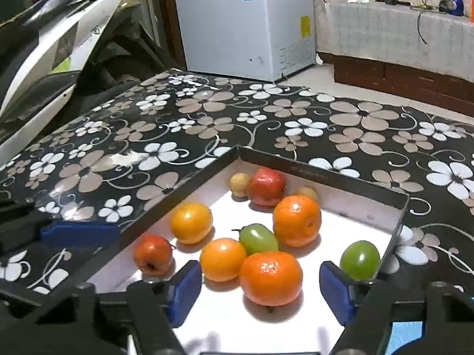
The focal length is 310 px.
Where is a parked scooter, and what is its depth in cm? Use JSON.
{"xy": [56, 41], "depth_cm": 80.4}
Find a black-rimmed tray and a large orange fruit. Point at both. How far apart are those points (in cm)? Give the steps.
Black-rimmed tray: pixel (319, 174), depth ≈ 26.4 cm
Large orange fruit: pixel (271, 277), depth ≈ 18.6 cm
Offset in the image plane ≈ 7.9 cm
Depth offset = 26.4 - 18.6 = 7.8 cm
Total distance = √(offset in the image plane² + depth offset²) = √(7.9² + 7.8²) = 11.1 cm
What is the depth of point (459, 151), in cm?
33.5
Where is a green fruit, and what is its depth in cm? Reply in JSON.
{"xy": [359, 259], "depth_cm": 20.0}
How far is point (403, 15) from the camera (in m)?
1.284
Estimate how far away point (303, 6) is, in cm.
177.8
